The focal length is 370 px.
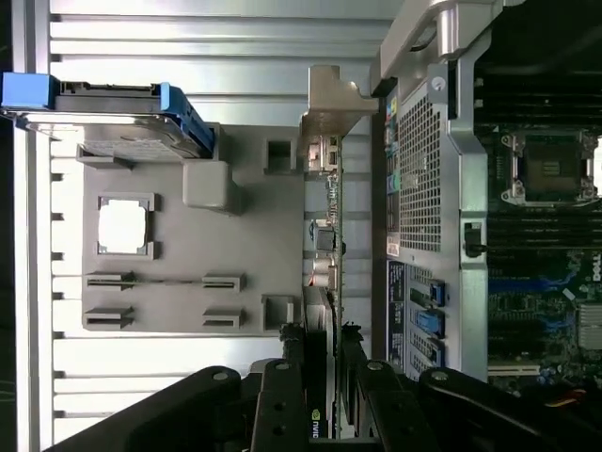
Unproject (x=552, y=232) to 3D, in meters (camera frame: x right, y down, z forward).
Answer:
(0.252, 0.002, 0.366)

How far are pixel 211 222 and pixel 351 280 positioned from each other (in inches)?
5.99

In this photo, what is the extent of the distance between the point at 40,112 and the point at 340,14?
0.295 meters

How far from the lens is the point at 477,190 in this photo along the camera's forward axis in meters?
0.213

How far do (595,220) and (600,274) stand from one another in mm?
55

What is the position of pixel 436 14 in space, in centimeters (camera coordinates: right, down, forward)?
(8.4, -13.2, 22.4)

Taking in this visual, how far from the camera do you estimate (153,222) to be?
363mm

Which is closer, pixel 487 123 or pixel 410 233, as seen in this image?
pixel 410 233

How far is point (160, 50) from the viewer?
0.376 meters

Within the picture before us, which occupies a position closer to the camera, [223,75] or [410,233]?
[410,233]

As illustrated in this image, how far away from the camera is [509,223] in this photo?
364 mm

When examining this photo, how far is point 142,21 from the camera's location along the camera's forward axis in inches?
14.80

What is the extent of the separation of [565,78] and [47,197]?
53.5cm

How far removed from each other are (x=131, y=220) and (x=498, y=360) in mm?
382

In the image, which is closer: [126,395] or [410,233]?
[410,233]

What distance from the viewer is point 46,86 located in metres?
0.209

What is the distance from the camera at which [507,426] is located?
0.269 ft

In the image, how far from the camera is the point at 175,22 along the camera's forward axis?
376mm

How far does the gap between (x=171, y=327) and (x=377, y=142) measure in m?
0.272

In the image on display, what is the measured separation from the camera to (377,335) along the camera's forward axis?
0.368 metres

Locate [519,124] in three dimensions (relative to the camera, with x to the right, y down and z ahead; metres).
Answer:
(0.218, -0.105, 0.365)
